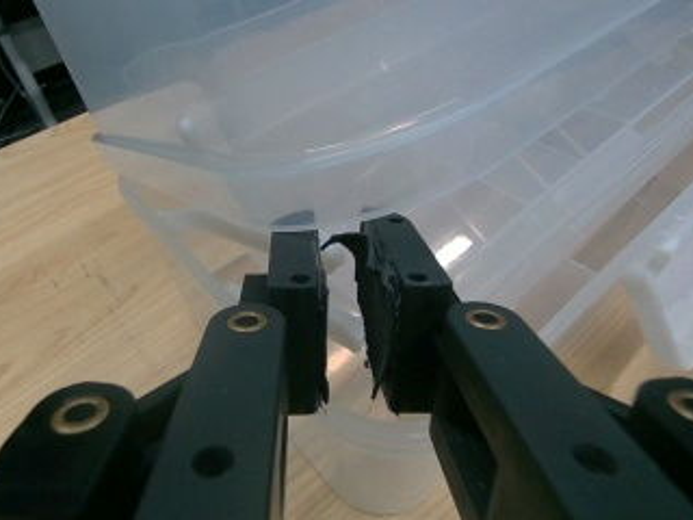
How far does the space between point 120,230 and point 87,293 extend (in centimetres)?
5.8

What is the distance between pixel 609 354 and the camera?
10.14 inches

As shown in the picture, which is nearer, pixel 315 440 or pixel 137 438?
pixel 137 438

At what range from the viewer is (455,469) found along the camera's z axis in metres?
0.076

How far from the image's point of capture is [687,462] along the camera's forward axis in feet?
0.188

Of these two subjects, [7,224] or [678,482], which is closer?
[678,482]

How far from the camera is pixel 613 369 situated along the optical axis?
9.92 inches

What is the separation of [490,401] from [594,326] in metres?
0.235

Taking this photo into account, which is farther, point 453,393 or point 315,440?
point 315,440

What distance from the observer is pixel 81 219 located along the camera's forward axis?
334 mm

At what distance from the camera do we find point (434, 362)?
0.089 m

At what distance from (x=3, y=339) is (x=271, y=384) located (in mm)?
282

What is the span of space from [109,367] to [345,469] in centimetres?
14.2

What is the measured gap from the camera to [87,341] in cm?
26.3

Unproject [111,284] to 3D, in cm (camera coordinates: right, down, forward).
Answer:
(-15.2, 1.6, 29.2)

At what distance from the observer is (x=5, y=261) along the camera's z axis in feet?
1.008

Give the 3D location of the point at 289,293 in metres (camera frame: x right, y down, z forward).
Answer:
(-0.011, 0.006, 0.086)
